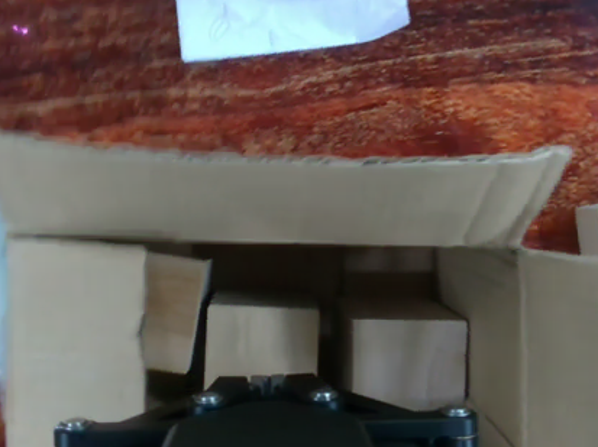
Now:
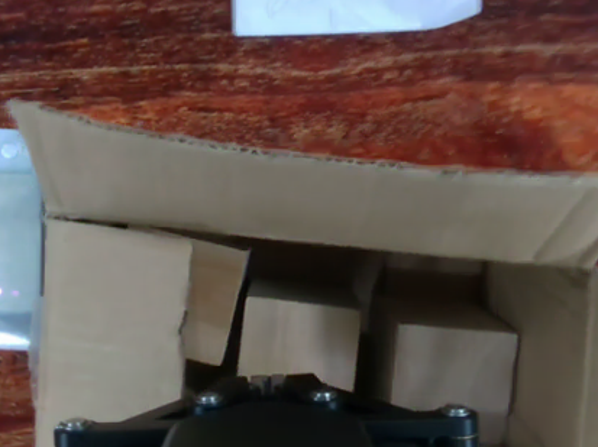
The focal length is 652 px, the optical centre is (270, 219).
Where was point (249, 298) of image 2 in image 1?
[211, 307]
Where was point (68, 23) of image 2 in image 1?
[22, 63]
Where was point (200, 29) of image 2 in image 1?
[148, 58]
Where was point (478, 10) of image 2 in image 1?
[408, 21]
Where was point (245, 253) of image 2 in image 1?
[205, 264]
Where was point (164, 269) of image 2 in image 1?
[119, 278]
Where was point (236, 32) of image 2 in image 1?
[184, 58]
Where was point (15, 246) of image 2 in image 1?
out of view
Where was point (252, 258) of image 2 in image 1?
[214, 269]
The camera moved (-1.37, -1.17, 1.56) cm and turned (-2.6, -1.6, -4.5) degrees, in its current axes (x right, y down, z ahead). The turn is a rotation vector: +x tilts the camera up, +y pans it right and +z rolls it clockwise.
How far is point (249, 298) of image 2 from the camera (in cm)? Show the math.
Same point in image 1: (211, 307)
Lens distortion: small
Corrected for the turn = (211, 307) rotated by (2.6, 1.6, 4.5) degrees = (224, 273)
Parallax in x = 224 - 249 = -25 px
Pixels from centre = 224 - 270 = -46 px
Depth = (focal length · move right - pixels from centre · move ahead) / parallax = (652 · (-1.37) - (-46) · 1.56) / (-25) = (-893.24 - (-71.76)) / (-25) = -821.48 / (-25) = 32.9 cm
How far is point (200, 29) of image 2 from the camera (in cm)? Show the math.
Same point in image 1: (148, 58)
Lens distortion: small
Corrected for the turn = (148, 58) rotated by (2.6, 1.6, 4.5) degrees = (180, 19)
Parallax in x = 180 - 200 = -20 px
Pixels from centre = 180 - 270 = -90 px
Depth = (focal length · move right - pixels from centre · move ahead) / parallax = (652 · (-1.37) - (-90) · 1.56) / (-20) = (-893.24 - (-140.4)) / (-20) = -752.84 / (-20) = 37.6 cm
